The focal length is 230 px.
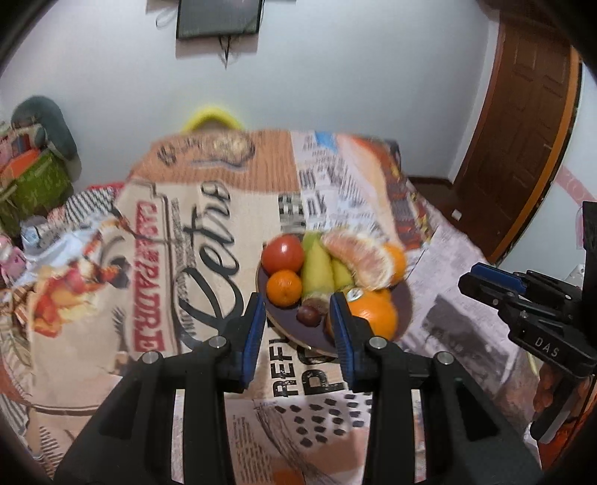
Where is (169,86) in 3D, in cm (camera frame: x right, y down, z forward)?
(-64.5, -76.5, 81.6)

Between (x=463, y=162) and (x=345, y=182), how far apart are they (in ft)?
6.365

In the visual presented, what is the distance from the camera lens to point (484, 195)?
148.9 centimetres

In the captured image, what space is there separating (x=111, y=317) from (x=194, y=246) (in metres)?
0.143

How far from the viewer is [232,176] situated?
1.314 feet

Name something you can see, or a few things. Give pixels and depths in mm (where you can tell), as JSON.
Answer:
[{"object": "wooden door", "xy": [522, 130]}, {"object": "peeled citrus", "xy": [358, 257], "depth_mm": 246}, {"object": "small dark fruit", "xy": [309, 315], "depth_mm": 217}, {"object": "mandarin", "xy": [284, 287], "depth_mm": 222}, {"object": "red round fruit", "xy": [282, 254], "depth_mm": 244}, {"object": "dark plate", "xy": [285, 328], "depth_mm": 204}]

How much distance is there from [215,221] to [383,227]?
10.55 inches

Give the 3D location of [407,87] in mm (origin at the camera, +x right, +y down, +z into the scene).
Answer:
(711, -1002, 1140)

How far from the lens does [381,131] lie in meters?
1.354

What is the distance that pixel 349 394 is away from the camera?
0.182m

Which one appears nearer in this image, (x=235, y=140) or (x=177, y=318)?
(x=177, y=318)

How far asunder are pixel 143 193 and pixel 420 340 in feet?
1.526

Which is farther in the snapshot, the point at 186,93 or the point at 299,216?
the point at 186,93

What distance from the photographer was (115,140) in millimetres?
868

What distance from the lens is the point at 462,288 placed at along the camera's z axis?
0.475ft

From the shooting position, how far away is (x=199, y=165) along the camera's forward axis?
1.273ft

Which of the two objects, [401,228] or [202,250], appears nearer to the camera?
[202,250]

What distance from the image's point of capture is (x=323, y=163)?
0.466 metres
